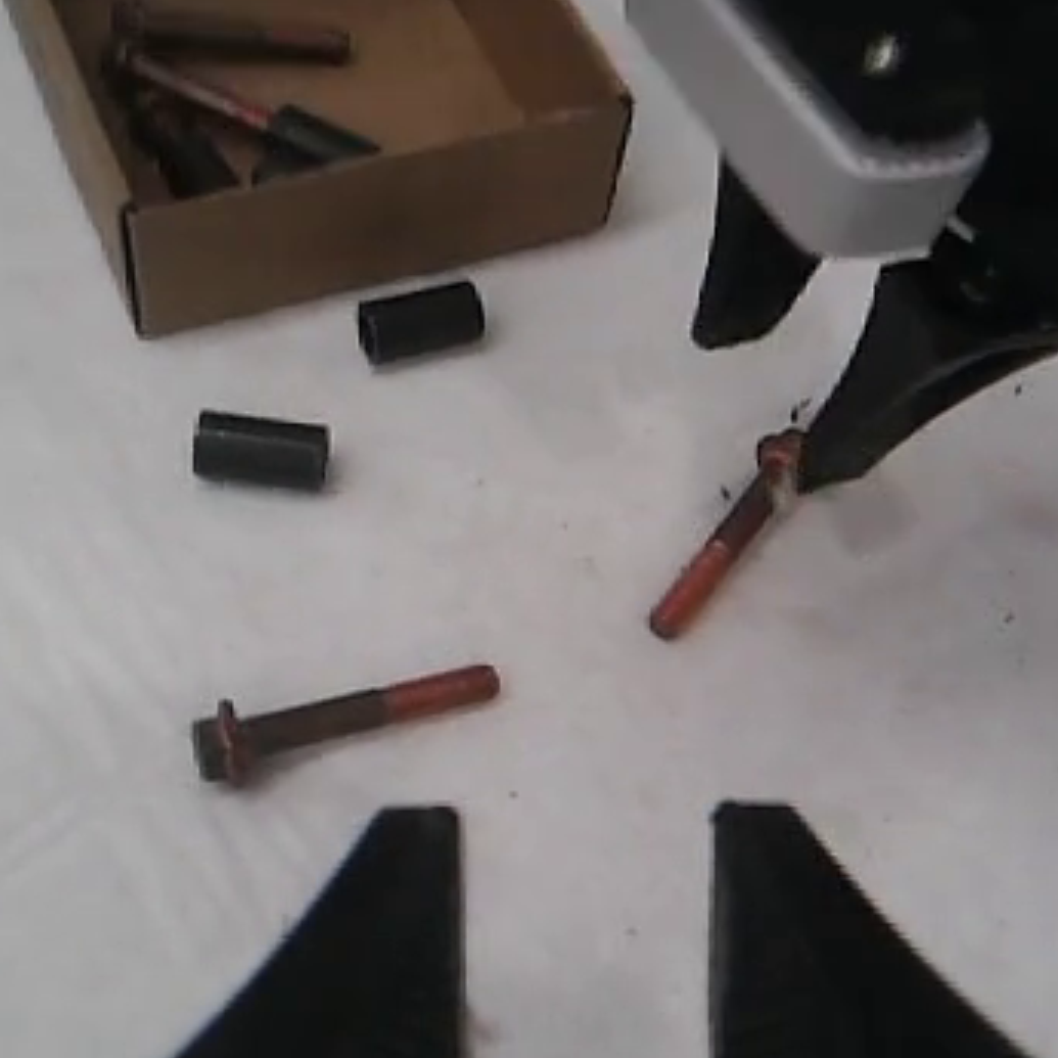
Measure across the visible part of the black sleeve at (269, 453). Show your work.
True size ≈ 3.5 cm
Edges: (195, 444), (329, 461)
Size in pixels = √((329 - 195)² + (461 - 444)²) = 135 px
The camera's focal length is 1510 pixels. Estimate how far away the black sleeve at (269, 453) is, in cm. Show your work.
Depth = focal length × true size / size in pixels = 1510 × 3.5 / 135 = 39.1 cm
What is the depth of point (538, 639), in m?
0.390
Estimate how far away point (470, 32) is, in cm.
51.5
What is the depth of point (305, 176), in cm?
40.5
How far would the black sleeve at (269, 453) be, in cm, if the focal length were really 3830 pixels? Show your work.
Depth = focal length × true size / size in pixels = 3830 × 3.5 / 135 = 99.3 cm
